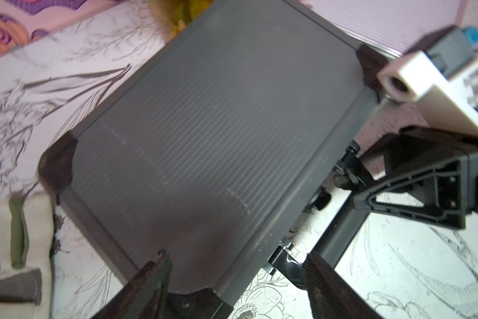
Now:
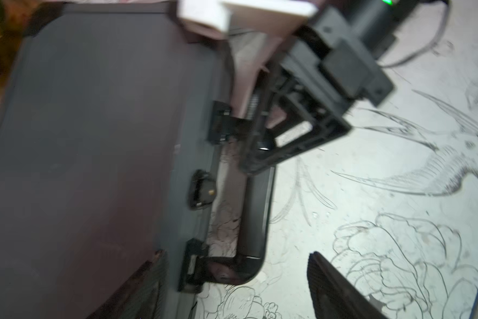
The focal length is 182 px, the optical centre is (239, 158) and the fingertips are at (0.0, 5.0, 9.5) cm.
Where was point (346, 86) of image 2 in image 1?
out of view
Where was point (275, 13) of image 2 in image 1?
[466, 119]
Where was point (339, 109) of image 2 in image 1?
[465, 211]
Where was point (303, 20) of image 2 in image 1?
out of view
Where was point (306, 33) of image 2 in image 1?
out of view
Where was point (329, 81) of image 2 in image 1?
[476, 191]
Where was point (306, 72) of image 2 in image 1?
[467, 175]
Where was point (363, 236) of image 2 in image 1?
[390, 311]
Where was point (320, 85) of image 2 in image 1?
[469, 189]
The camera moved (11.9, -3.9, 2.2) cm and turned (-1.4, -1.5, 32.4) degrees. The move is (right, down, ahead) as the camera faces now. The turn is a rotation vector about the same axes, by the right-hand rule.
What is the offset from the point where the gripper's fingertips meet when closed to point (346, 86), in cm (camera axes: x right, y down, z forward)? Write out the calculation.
In image 1: out of view, so can't triangulate
Estimated depth: about 10.6 cm
Right of the camera: about 6.3 cm
Down from the camera: about -3.9 cm
Offset = (right, down, depth) - fingertips = (6.3, -3.9, 10.6) - (0.0, 5.0, 9.5) = (6.3, -8.9, 1.1) cm
Would the fingertips close on that exact spot? no
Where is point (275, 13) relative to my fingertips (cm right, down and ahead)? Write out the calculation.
In image 1: (466, 119)
Lens distortion: small
Corrected for the turn = (466, 119) rotated by (1.4, 1.5, -32.4) degrees = (421, -9)
Parallax in x = 421 - 275 = 146 px
Pixels from centre = 421 - 239 = 182 px
Depth = (focal length * move right - pixels from centre * move ahead) / parallax = (182 * 11.9 - 182 * 2.2) / 146 = (2165.8 - 400.4) / 146 = 1765.4 / 146 = 12.1 cm
Right of the camera: about 2.5 cm
Down from the camera: about -9.0 cm
Offset = (right, down, depth) - fingertips = (2.5, -9.0, 12.1) - (0.0, 5.0, 9.5) = (2.5, -14.0, 2.6) cm
Would the fingertips close on that exact spot? no
